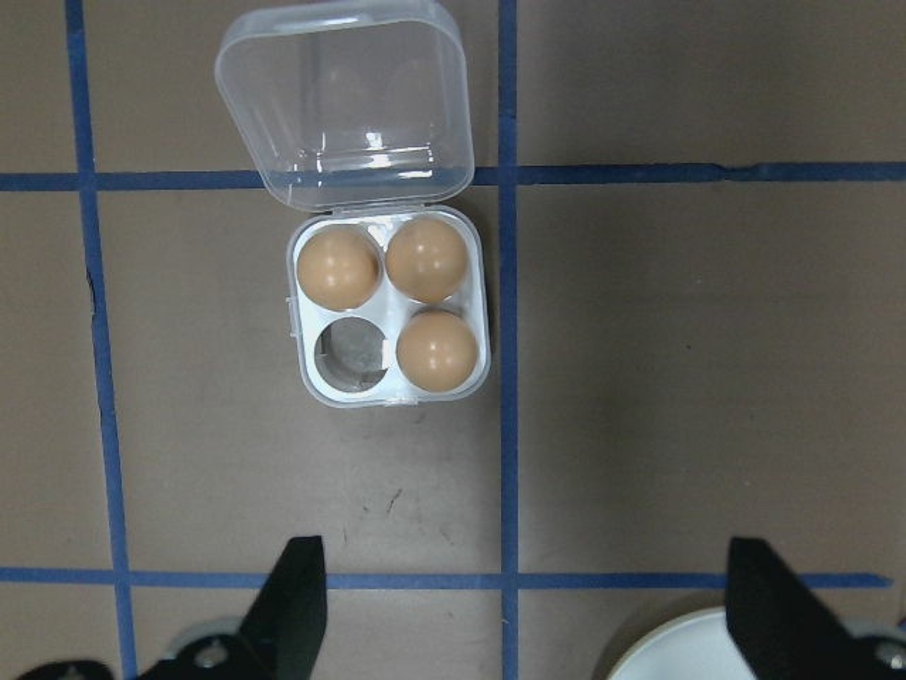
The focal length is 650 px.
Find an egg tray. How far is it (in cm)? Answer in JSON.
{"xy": [347, 347], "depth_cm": 36.6}
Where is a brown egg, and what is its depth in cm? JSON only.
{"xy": [435, 347], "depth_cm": 31.9}
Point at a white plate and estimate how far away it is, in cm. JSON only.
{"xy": [690, 648], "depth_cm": 38.8}
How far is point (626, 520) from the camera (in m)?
0.387
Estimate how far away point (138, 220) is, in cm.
37.2
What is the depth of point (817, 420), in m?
0.375
